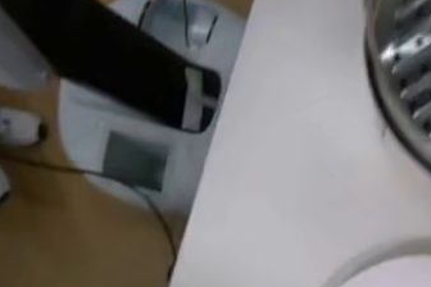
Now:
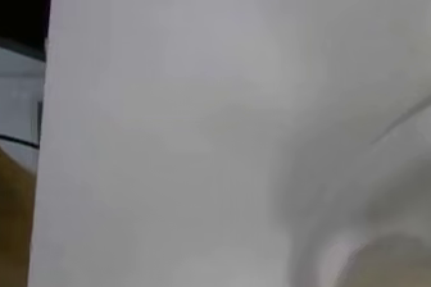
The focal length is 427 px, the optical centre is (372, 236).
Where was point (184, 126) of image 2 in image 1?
[261, 238]
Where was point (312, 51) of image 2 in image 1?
[334, 214]
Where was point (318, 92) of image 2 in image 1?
[333, 235]
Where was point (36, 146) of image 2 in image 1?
[96, 165]
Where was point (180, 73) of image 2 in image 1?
[264, 210]
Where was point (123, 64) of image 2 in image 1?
[235, 199]
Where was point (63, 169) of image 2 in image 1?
[192, 247]
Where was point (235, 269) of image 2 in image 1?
out of view
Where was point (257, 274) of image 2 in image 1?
out of view
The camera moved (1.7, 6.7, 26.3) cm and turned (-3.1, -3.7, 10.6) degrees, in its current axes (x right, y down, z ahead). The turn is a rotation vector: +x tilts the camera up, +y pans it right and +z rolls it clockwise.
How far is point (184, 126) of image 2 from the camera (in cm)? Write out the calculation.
Match in image 1: (261, 238)
Lens distortion: small
With the camera's turn undone = (261, 238) rotated by (3.1, 3.7, -10.6) degrees = (290, 233)
Parallax in y = 233 - 126 = 107 px
Pixels from centre = 233 - 236 = -3 px
Depth = (focal length * move down - pixels from centre * move ahead) / parallax = (427 * 6.7 - (-3) * 26.3) / 107 = (2860.9 - (-78.9)) / 107 = 2939.8 / 107 = 27.5 cm
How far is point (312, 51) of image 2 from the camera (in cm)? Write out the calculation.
Match in image 1: (334, 214)
Lens distortion: small
With the camera's turn undone = (334, 214) rotated by (3.1, 3.7, -10.6) degrees = (356, 196)
Parallax in y = 196 - 51 = 145 px
Pixels from centre = 196 - 236 = -40 px
Depth = (focal length * move down - pixels from centre * move ahead) / parallax = (427 * 6.7 - (-40) * 26.3) / 145 = (2860.9 - (-1052)) / 145 = 3912.9 / 145 = 27.0 cm
